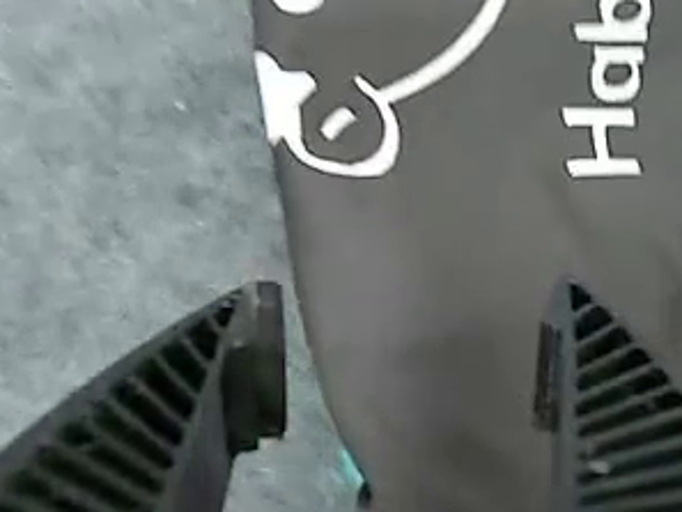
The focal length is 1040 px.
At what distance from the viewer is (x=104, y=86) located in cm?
25.3

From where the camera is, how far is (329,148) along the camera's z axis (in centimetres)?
23.3

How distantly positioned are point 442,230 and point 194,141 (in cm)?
6.8

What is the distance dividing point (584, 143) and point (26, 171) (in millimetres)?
133

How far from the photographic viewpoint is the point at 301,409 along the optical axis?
0.26m

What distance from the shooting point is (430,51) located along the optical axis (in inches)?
9.48

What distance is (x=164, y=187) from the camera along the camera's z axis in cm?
25.5

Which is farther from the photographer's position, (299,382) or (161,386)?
(299,382)

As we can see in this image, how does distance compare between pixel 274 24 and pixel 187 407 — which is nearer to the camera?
pixel 187 407

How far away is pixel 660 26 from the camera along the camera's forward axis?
10.27 inches

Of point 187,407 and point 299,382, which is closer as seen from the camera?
point 187,407

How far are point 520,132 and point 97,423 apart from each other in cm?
16.2

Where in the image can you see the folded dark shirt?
[651, 295]

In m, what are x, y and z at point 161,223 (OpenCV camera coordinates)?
(-0.044, -0.008, 0.254)

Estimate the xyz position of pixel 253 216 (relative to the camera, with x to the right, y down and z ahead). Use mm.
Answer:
(-22, -10, 261)

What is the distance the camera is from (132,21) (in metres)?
0.26

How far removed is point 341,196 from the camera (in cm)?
23.3
